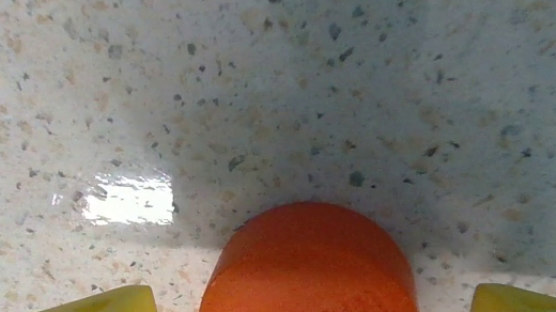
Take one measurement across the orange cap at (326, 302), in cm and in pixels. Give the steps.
Actual span ≈ 4.7 cm
Edge pixels: (201, 302), (415, 302)
Span in the image = 415 - 201 = 214 px
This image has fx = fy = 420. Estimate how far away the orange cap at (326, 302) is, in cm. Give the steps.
Depth = focal length · actual span / span in the image = 420 · 4.7 / 214 = 9.2 cm
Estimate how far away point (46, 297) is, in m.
0.12
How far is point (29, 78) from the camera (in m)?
0.10
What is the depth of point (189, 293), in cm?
11.3
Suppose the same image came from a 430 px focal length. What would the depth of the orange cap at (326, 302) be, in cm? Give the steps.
Depth = focal length · actual span / span in the image = 430 · 4.7 / 214 = 9.4 cm
